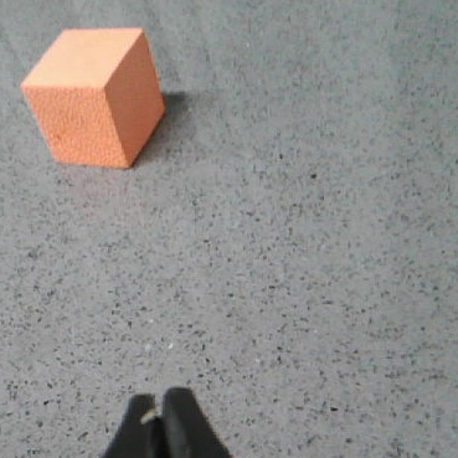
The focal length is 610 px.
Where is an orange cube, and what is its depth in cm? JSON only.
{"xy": [92, 89], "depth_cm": 35.4}
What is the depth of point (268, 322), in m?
0.29
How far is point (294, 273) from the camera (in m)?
0.30
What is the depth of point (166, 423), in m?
0.10
